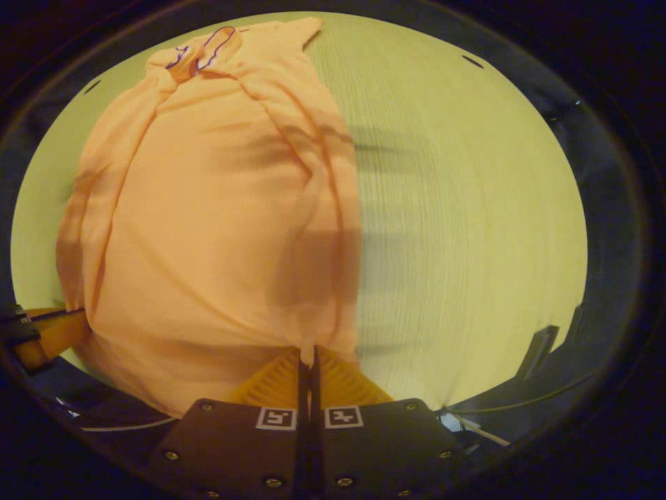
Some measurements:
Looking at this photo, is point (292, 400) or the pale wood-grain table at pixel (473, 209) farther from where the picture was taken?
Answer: the pale wood-grain table at pixel (473, 209)
